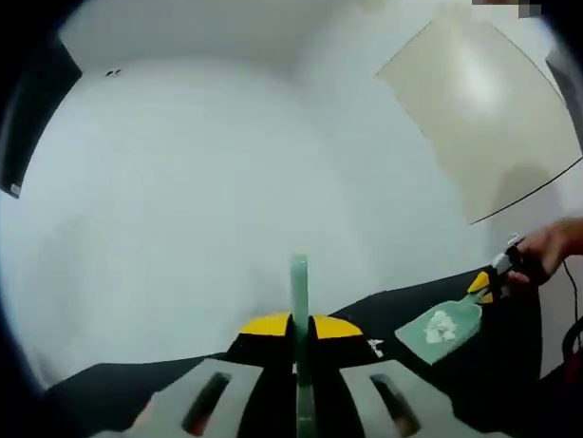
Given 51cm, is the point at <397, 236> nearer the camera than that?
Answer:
No.
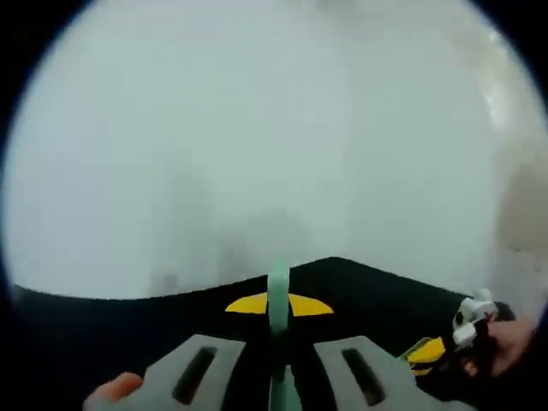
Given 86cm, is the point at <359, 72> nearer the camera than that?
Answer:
Yes.
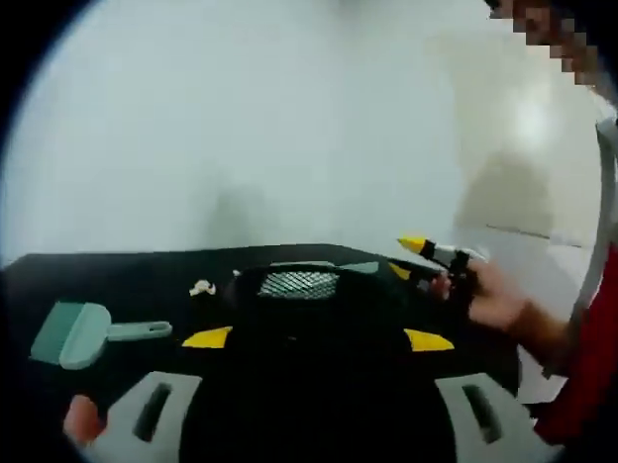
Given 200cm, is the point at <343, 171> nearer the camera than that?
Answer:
Yes.
